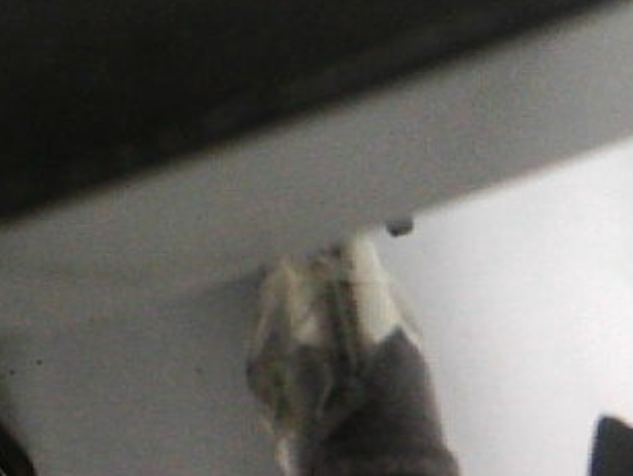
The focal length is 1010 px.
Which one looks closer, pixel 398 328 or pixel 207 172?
pixel 207 172

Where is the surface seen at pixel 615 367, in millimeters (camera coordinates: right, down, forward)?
(101, 44, 351)

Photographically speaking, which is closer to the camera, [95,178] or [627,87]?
[95,178]

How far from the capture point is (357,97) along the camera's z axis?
0.076 m

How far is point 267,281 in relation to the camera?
173mm

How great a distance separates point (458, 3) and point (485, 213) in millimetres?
326

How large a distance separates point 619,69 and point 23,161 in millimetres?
52

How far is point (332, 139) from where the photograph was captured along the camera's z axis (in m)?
0.083

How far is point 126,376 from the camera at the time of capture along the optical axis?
3.649 ft

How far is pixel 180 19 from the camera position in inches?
2.90

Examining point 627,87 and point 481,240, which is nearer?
point 627,87

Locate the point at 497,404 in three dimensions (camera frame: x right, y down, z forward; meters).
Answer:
(0.068, 0.063, 0.384)

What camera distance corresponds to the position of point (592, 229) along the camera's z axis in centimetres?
36.0

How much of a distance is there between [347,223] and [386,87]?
0.047m

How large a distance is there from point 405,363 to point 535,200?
23.9 centimetres

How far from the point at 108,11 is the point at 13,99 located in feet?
0.034

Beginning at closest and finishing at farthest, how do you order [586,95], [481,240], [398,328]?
[586,95] < [398,328] < [481,240]

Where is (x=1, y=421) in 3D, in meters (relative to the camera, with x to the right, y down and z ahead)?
(-0.340, 0.198, 1.074)

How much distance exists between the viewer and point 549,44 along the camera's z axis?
0.251 feet

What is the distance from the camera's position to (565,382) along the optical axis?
363mm

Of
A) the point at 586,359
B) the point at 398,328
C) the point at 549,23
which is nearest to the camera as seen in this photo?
the point at 549,23

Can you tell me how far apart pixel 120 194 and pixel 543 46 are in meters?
0.034

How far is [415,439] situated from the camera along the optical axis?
0.139 meters
